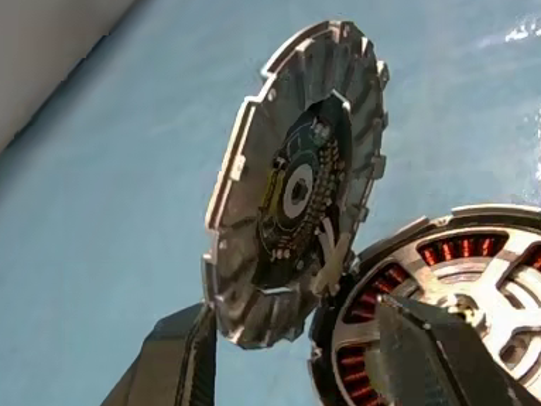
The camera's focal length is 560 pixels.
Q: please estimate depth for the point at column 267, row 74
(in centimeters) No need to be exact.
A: 12 cm
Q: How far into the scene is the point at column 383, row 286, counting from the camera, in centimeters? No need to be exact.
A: 18 cm
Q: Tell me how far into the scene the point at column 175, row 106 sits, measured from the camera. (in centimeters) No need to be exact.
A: 43 cm
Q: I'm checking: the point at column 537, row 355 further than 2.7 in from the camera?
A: yes
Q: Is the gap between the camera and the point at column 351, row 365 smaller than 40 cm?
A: yes
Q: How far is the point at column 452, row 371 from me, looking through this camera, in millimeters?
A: 76 mm
